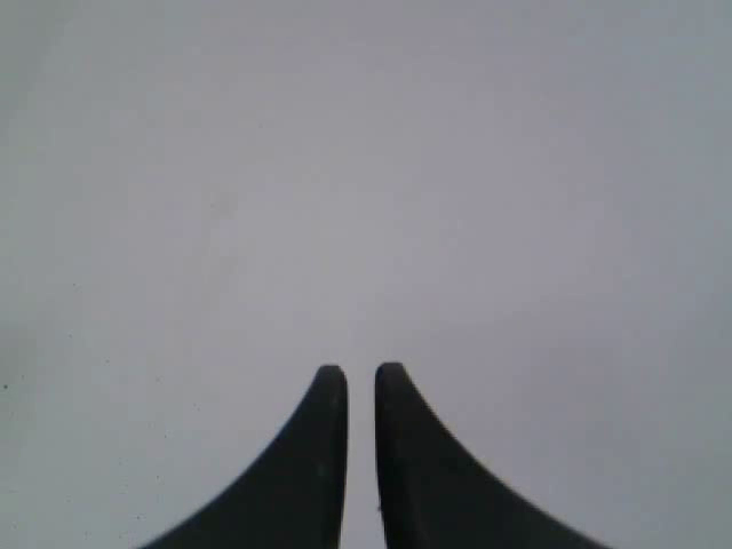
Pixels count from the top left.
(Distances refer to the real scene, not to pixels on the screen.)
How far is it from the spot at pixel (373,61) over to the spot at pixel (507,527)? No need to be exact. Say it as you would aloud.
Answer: forty-six centimetres
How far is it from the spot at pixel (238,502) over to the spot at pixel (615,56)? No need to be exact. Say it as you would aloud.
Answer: forty-seven centimetres
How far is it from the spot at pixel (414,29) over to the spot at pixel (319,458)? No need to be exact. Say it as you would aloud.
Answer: forty-six centimetres
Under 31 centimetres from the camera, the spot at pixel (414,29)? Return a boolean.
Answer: false
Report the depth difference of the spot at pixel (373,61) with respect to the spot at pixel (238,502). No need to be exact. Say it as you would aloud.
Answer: forty-one centimetres
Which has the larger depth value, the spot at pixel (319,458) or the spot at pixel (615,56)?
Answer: the spot at pixel (615,56)
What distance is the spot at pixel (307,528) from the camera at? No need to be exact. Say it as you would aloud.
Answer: six centimetres
